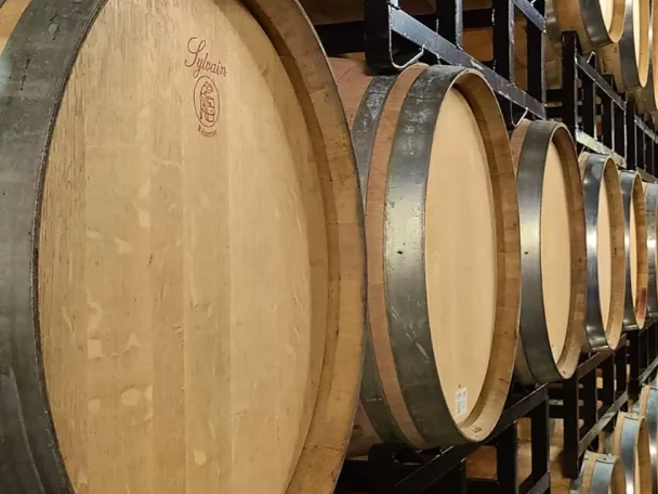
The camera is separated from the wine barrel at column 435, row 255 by 1.98 m.
